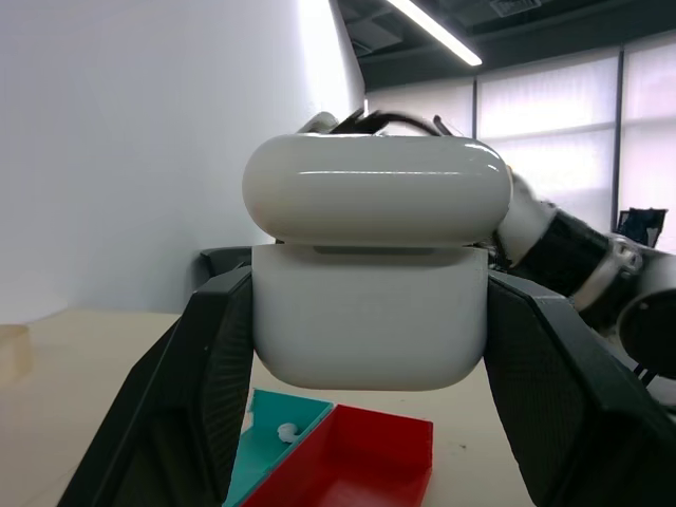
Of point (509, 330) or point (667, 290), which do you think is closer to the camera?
point (509, 330)

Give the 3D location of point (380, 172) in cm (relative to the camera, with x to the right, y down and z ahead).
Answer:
(0.8, -1.5, 7.5)

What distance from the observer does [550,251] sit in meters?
0.28

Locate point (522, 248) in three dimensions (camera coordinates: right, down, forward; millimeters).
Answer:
(125, -4, 281)

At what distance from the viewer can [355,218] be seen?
0.252 ft

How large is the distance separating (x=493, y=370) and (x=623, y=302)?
236 millimetres

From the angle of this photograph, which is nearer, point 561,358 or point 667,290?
point 561,358

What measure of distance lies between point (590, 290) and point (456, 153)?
248 mm

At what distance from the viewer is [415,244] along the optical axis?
8.2cm

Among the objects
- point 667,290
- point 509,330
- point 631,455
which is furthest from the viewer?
point 667,290

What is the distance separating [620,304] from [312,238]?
26.7 cm

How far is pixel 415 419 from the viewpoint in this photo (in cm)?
31.5

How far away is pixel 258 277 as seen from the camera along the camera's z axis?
9.0cm

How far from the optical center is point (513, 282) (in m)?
0.09

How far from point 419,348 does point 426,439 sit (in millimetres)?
262

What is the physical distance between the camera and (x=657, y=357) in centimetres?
25.7

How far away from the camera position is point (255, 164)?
7.9cm

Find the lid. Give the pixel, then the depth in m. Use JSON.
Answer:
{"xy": [375, 190], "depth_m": 0.075}
